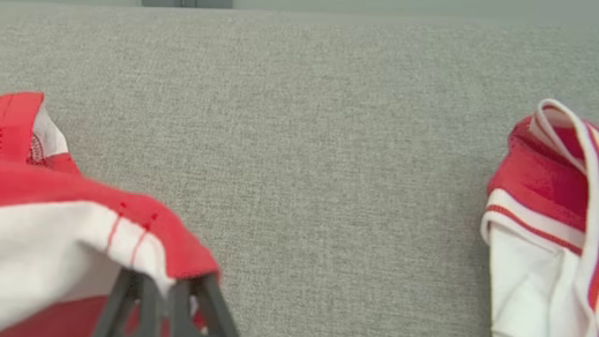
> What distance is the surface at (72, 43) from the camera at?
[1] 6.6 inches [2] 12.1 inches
[2]
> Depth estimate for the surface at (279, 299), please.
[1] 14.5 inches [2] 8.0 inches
[2]
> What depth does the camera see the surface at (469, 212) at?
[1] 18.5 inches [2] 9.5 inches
[2]
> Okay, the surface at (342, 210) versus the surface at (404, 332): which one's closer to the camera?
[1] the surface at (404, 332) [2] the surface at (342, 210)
[1]
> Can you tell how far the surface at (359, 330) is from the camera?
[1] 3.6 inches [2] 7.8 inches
[2]
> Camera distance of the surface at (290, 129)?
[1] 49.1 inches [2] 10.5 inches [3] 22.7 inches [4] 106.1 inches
[2]
